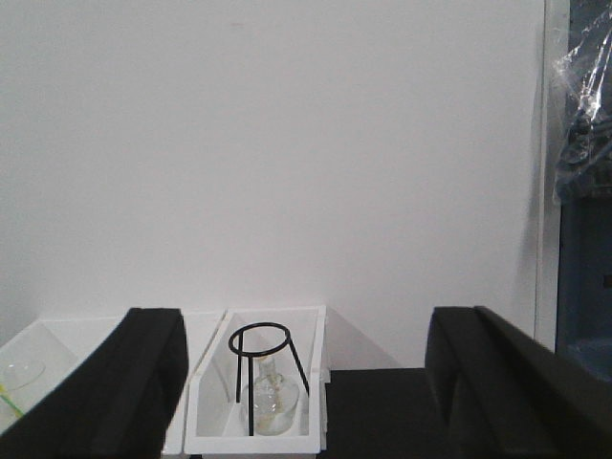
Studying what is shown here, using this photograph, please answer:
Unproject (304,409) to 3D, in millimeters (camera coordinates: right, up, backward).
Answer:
(-2, -275, -668)

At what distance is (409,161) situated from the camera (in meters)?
0.684

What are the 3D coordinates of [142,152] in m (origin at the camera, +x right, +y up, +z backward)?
(-0.244, 0.092, -0.708)

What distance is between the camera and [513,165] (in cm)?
67.5

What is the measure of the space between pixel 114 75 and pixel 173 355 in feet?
2.194

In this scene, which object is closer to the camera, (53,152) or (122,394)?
(122,394)

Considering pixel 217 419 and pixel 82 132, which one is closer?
pixel 217 419

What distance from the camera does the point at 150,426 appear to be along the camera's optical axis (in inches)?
3.52

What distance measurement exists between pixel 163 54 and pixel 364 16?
28.3cm

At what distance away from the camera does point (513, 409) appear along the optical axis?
79 millimetres

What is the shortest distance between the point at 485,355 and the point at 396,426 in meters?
0.603

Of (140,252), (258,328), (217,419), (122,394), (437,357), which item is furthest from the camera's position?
(140,252)

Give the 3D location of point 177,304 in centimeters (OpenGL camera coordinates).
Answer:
(-20.8, -14.7, -77.0)

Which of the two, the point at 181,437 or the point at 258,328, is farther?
the point at 258,328

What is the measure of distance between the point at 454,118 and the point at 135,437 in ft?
2.147

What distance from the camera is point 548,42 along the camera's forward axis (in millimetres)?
627

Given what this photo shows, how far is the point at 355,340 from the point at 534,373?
0.702 meters

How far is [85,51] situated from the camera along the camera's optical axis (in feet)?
2.214

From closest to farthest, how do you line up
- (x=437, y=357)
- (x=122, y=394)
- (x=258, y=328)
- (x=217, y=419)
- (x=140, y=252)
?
(x=122, y=394) → (x=437, y=357) → (x=217, y=419) → (x=258, y=328) → (x=140, y=252)

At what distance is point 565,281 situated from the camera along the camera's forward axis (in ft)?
2.239

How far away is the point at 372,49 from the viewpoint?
25.58 inches

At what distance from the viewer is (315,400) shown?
548 millimetres

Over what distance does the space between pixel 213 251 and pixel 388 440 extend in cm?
36.4
